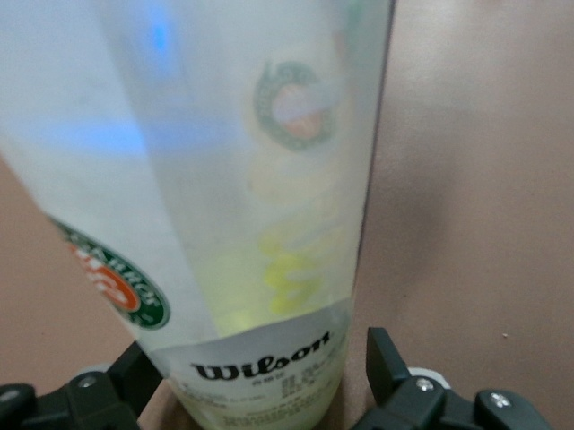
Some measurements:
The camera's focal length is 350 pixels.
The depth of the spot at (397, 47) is 43.9 centimetres.
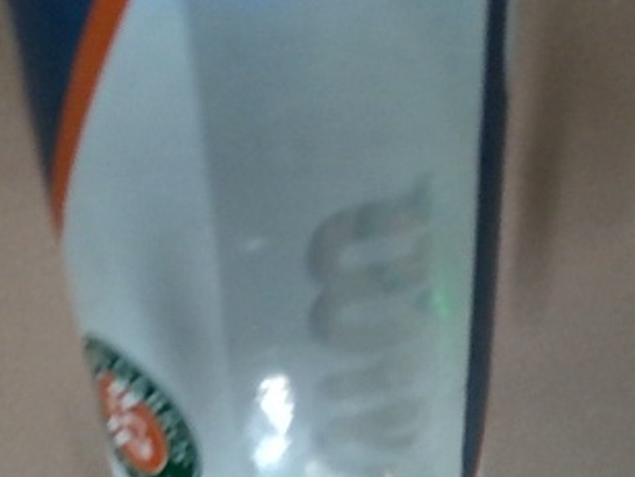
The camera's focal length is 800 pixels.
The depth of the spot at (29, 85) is 12.8 centimetres.
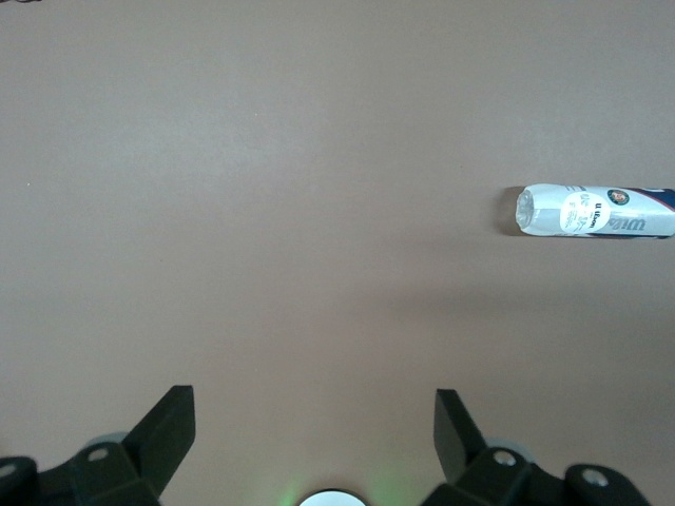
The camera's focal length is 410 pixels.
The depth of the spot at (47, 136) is 60.8 centimetres.
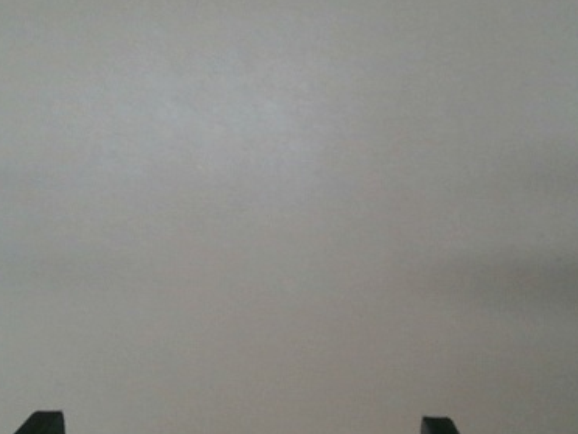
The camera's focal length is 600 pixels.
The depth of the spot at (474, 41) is 48.9 centimetres.
